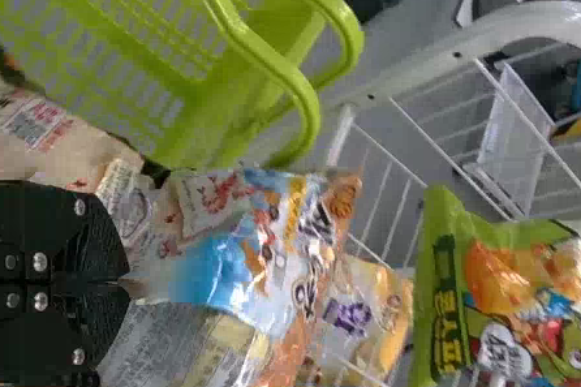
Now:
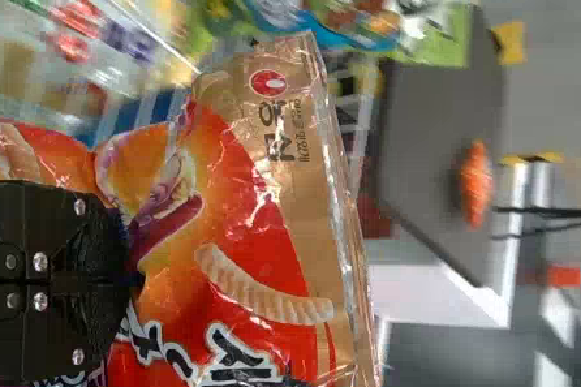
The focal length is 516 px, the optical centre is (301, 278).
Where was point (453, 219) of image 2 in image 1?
out of view
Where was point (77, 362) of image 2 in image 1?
on the gripper
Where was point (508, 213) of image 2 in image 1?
out of view
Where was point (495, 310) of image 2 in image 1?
out of view
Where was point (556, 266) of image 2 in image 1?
out of view
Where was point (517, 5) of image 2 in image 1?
out of view
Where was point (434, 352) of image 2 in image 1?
out of view
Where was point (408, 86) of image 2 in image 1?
out of view
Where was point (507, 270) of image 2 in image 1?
out of view
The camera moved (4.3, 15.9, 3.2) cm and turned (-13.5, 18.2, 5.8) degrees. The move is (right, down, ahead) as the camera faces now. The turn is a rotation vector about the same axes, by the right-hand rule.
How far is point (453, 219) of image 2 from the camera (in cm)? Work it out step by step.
Match in image 1: out of view, so can't triangulate
Depth by eye ≈ 131.5 cm
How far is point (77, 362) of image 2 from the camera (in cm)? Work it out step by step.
Match in image 1: it moves with the camera, so can't triangulate
Depth by eye ≈ 14.9 cm
